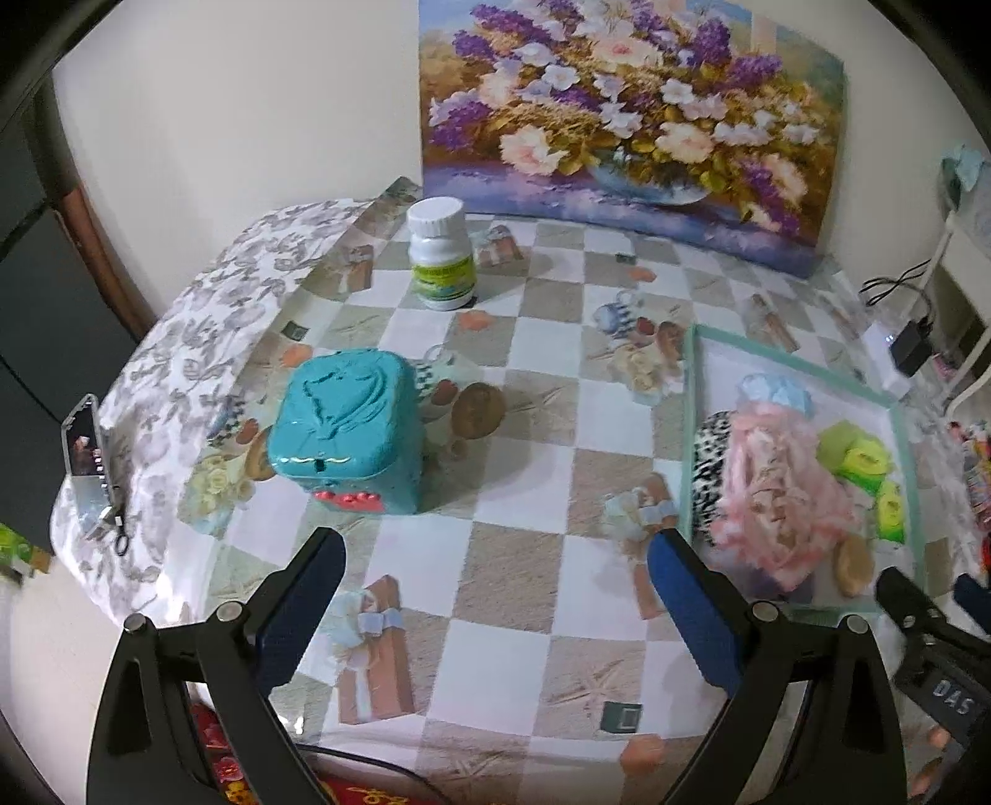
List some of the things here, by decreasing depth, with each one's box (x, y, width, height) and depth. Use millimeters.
1. white pill bottle: [407, 197, 69, 114], 304 mm
2. light blue cloth: [738, 373, 75, 46], 271 mm
3. turquoise box: [268, 349, 156, 165], 186 mm
4. pink lace cloth: [710, 402, 152, 189], 157 mm

